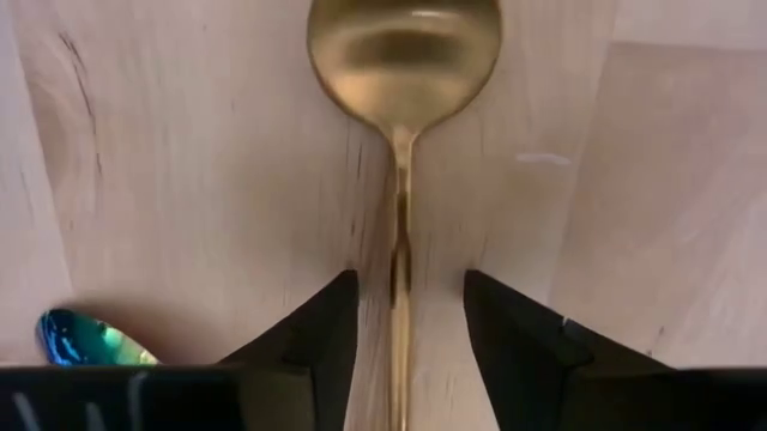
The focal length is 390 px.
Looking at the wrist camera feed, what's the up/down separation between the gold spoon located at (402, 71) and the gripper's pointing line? 5.6 centimeters up.
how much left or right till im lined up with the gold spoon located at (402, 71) 0.6 centimeters left.
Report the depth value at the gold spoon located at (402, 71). 8.3 centimeters.
